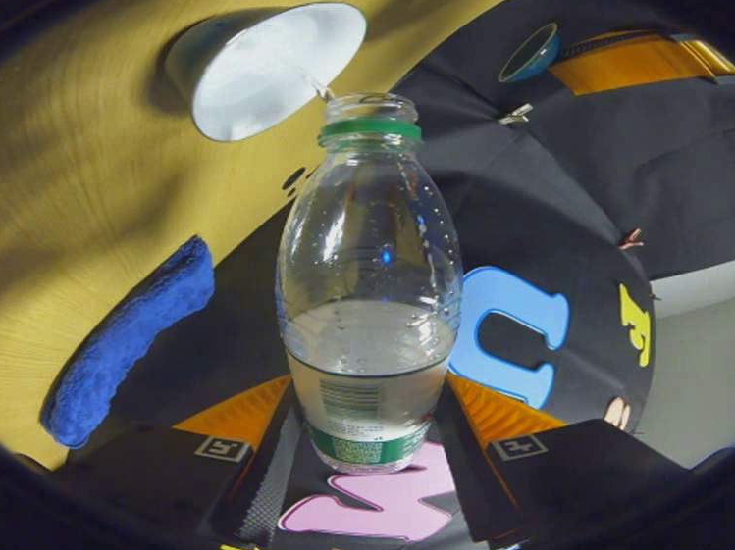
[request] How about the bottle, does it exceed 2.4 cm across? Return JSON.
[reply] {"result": true}
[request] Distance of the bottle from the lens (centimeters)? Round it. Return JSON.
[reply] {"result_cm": 9}
